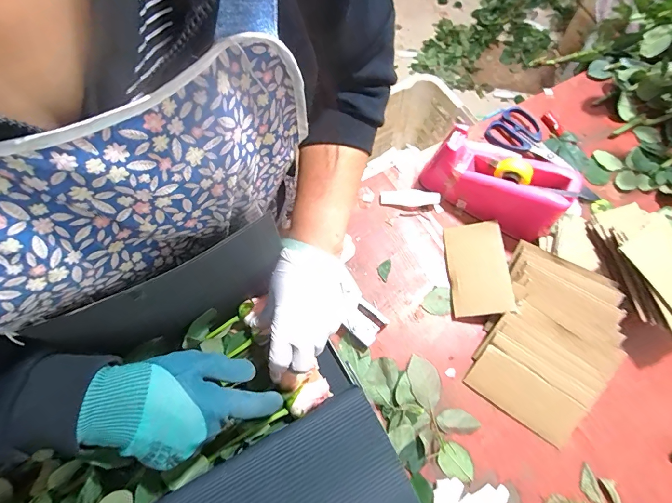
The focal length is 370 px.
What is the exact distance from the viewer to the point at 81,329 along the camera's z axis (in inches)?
14.31

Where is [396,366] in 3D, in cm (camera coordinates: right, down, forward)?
(8.1, 15.3, 48.9)

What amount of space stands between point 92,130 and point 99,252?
0.106 meters

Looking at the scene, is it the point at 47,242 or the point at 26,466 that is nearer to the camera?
the point at 47,242

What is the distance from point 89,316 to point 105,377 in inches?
3.94

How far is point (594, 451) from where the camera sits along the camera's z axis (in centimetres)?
46.5

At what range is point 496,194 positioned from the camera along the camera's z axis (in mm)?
515

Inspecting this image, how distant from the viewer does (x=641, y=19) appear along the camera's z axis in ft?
4.540

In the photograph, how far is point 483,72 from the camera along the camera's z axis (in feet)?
5.549

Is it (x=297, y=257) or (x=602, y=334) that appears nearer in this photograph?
(x=297, y=257)

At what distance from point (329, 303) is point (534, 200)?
316 millimetres

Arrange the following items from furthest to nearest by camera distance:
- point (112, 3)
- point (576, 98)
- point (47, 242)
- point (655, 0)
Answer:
point (655, 0) → point (576, 98) → point (47, 242) → point (112, 3)

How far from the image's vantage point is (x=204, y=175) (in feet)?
0.823

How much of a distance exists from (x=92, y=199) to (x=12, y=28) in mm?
88

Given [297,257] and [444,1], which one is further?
[444,1]

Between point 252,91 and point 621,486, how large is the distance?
23.60 inches

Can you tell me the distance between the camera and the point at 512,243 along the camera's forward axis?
56.4 cm

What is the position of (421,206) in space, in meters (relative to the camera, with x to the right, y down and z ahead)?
(0.136, -0.071, 0.583)

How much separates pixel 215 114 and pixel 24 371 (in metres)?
0.251

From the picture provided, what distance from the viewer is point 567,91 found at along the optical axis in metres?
0.697

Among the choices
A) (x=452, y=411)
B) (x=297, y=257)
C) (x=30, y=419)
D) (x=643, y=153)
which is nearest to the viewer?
(x=30, y=419)

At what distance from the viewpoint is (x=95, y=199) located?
0.219m

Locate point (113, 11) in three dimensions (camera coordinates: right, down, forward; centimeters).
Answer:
(-10.5, -11.3, 17.7)
